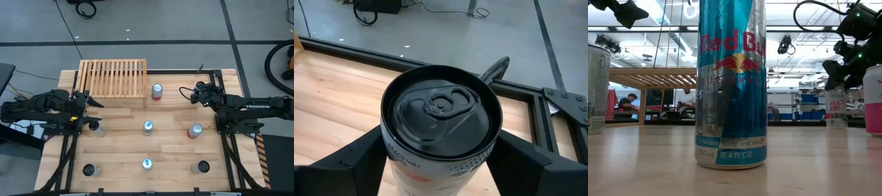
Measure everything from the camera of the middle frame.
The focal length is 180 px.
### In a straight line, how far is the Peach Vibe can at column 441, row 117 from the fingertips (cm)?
3.2

